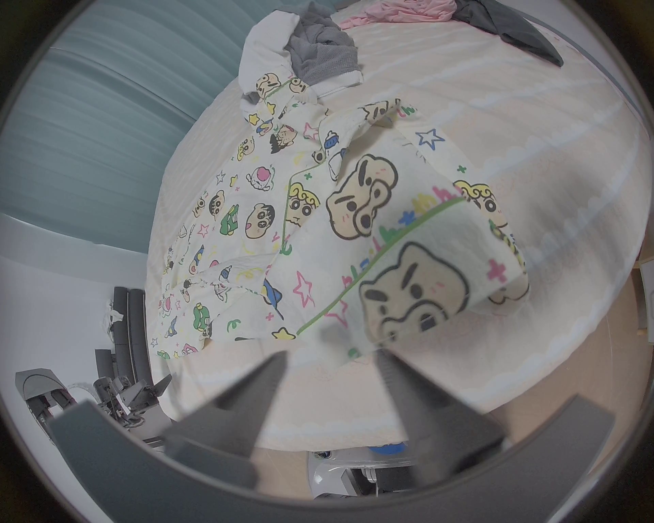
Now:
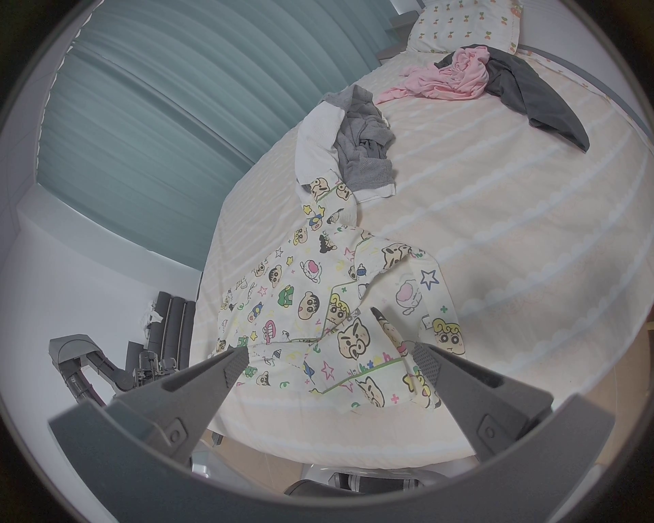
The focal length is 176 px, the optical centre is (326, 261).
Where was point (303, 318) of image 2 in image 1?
[253, 237]
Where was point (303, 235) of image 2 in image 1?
[249, 146]
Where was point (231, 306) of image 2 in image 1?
[171, 264]
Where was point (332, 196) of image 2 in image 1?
[284, 91]
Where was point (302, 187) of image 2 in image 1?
[248, 98]
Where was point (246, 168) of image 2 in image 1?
[188, 127]
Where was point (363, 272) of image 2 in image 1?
[334, 140]
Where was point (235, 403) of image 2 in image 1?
[193, 386]
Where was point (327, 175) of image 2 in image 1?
[278, 70]
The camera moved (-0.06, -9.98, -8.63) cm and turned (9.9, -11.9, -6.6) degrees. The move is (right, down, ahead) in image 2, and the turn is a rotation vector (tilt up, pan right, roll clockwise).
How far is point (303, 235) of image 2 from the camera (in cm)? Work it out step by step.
Same point in image 1: (249, 146)
Lens distortion: too large to triangulate
Estimated depth ≈ 38.5 cm
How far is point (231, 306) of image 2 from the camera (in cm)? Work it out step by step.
Same point in image 1: (171, 264)
Lens distortion: too large to triangulate
Estimated depth ≈ 47.0 cm
